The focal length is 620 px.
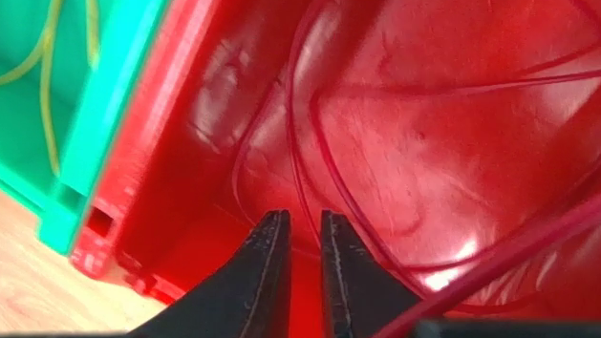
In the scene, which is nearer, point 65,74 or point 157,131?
point 157,131

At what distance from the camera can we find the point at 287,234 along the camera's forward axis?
5.27 inches

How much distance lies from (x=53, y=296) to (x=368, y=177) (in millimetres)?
158

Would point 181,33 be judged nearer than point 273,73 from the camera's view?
Yes

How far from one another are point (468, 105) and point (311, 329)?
0.087 meters

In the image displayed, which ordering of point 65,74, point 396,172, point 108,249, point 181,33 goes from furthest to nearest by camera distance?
point 65,74 > point 396,172 > point 108,249 > point 181,33

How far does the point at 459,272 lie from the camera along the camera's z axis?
0.207 meters

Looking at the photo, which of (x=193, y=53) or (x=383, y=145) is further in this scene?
(x=383, y=145)

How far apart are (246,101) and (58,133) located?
3.01 inches

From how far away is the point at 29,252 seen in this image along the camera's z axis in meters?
0.269

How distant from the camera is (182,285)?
194mm

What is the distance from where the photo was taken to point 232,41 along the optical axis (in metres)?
0.141

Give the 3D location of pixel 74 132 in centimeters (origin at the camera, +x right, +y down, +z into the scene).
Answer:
(-5.2, -0.8, 14.1)

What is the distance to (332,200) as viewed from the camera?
0.213m

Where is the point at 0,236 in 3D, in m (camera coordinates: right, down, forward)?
(-0.132, 0.030, 0.272)

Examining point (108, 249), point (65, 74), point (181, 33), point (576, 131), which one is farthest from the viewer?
point (65, 74)

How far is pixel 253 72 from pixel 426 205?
73 millimetres

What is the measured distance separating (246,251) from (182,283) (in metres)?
0.090

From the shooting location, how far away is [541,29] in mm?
174

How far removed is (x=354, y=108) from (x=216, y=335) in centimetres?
13.4

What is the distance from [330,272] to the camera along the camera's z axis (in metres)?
0.103

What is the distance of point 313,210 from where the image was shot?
0.216 meters

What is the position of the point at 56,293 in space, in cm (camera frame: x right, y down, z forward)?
(-10.7, 5.5, 27.3)
